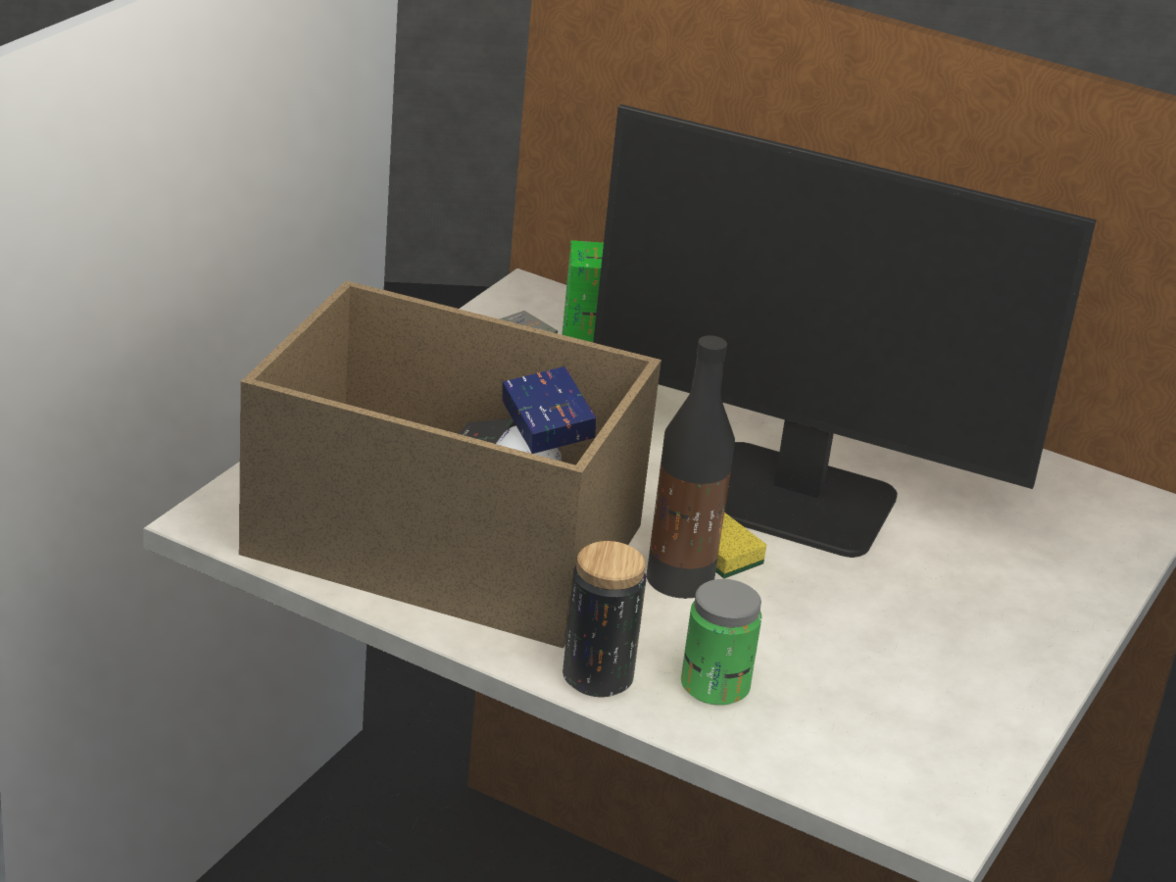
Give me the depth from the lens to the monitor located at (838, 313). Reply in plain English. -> Looks like 2.47 metres.
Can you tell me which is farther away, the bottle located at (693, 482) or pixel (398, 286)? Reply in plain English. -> Pixel (398, 286), it's more distant.
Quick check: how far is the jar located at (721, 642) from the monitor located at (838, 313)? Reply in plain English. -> That's roughly 0.45 metres.
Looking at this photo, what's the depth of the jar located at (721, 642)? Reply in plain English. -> I'd say 2.22 metres.
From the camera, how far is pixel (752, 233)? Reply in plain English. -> The camera is 2.47 metres from pixel (752, 233).
